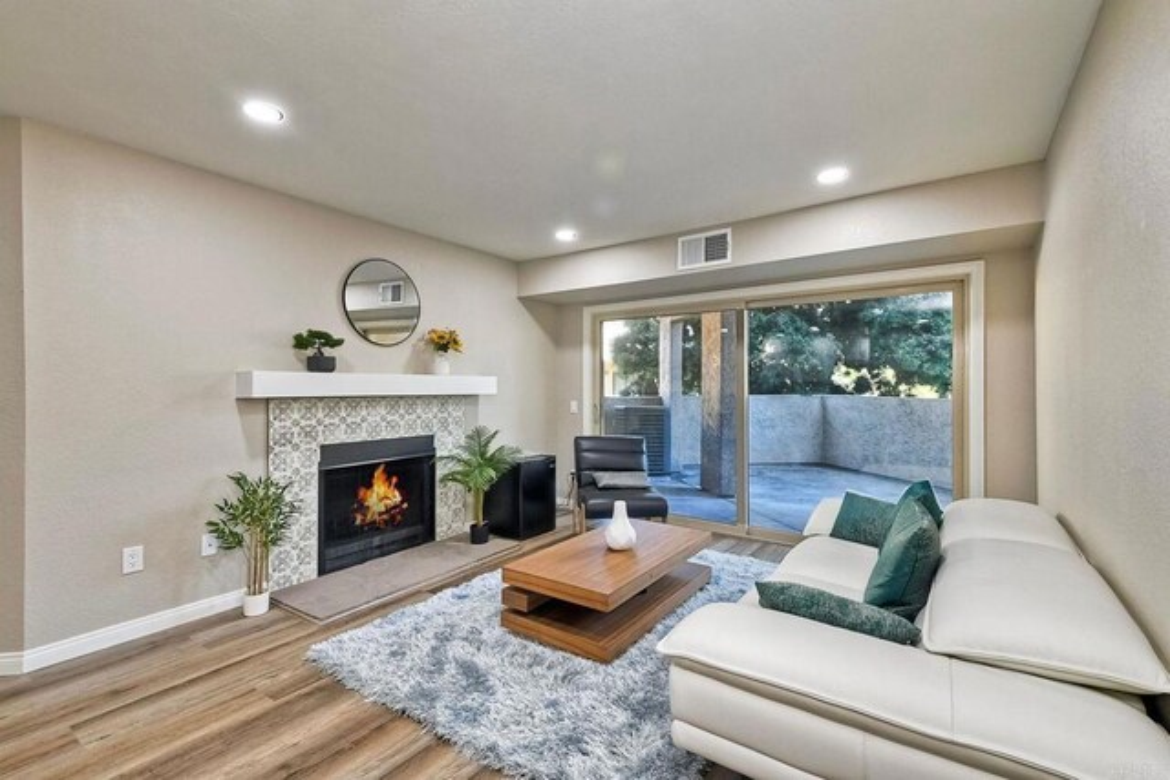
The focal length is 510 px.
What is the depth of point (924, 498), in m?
2.498
